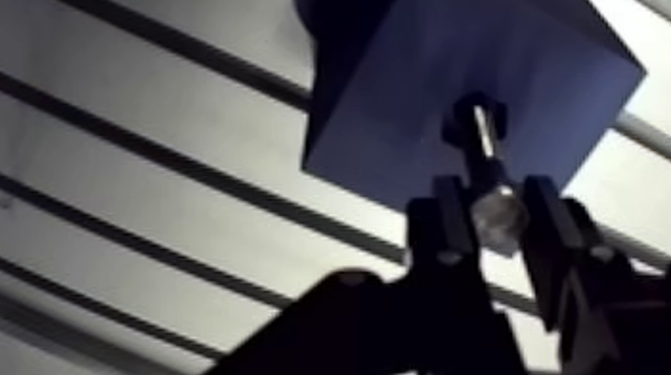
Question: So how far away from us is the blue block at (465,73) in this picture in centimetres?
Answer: roughly 19.4 centimetres

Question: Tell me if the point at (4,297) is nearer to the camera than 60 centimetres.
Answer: yep

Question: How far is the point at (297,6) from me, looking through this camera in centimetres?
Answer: roughly 24.7 centimetres

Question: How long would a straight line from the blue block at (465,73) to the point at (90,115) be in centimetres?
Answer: roughly 16.8 centimetres

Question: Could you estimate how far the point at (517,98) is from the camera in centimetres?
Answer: roughly 19.8 centimetres

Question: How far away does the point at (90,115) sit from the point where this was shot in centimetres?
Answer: roughly 29.2 centimetres

